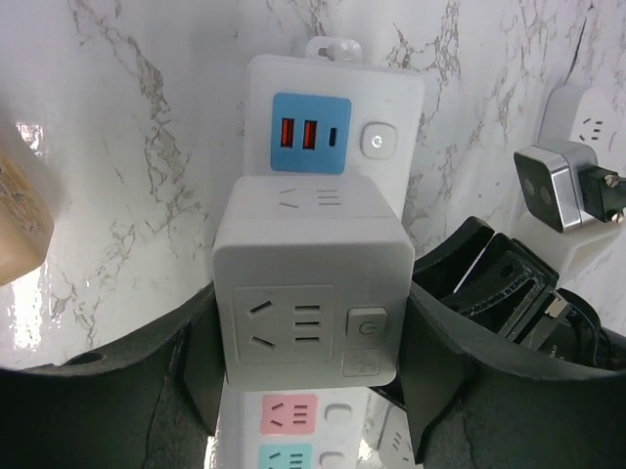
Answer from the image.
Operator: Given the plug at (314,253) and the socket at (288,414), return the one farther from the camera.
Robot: The socket.
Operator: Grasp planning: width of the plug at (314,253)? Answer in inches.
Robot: Approx. 2.2 inches.
